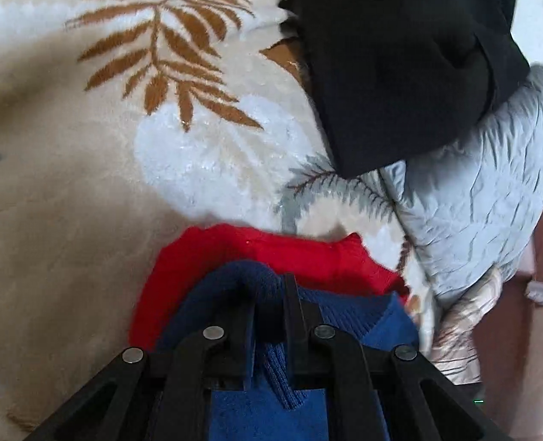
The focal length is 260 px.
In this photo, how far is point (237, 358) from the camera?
0.071 meters

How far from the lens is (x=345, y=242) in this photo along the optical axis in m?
0.197

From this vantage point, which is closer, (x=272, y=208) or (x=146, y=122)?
(x=146, y=122)

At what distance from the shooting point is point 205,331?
7.9cm

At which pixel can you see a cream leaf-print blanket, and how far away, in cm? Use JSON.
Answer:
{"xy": [66, 146], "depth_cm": 7.6}

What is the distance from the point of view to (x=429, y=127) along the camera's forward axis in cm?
19.9

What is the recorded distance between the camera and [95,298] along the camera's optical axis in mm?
82

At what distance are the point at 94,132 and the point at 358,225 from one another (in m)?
0.226

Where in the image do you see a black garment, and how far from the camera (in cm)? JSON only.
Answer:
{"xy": [401, 43], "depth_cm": 16.6}

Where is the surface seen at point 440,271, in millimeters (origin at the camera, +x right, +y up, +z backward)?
(314, -96, -412)

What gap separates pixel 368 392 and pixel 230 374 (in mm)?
38

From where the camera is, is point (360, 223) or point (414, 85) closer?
point (414, 85)

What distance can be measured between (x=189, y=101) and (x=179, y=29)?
0.043 meters

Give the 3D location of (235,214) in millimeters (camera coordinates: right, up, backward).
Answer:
(-19, 3, -141)

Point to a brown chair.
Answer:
[529, 318]

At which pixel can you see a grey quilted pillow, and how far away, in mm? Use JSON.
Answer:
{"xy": [487, 198], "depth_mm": 280}

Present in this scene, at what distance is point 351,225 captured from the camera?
234mm

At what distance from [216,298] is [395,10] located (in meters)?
0.252

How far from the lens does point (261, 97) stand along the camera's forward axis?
0.546ft

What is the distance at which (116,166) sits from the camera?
93 millimetres
